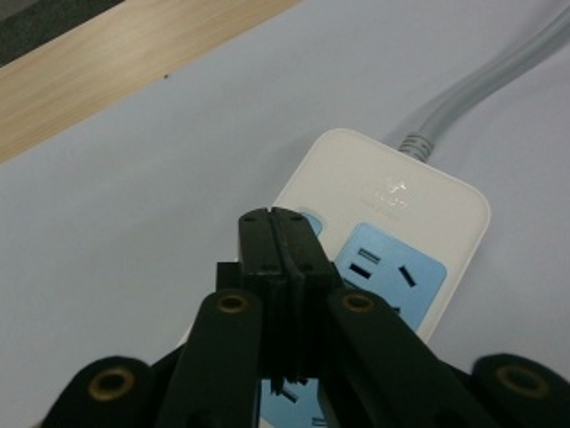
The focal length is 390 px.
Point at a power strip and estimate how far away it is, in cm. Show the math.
Pixel: (399, 218)
Opposite edges: (301, 165), (461, 272)
Size in the image = sqrt((461 - 301)^2 + (272 - 165)^2) = 192 px
Real size ≈ 6.9 cm
Depth = focal length * real size / size in the image = 390 * 6.9 / 192 = 14.0 cm
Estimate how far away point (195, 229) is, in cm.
18.5
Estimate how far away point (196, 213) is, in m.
0.188
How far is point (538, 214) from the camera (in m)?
0.163
